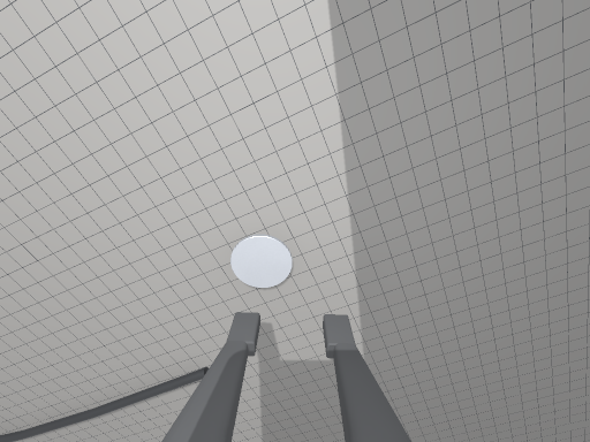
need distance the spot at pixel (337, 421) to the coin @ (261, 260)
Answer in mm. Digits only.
123

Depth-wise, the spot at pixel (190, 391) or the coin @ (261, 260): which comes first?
coin @ (261, 260)

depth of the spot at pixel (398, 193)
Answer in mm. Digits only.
101

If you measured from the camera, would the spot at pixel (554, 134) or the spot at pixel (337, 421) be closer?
spot at pixel (554, 134)

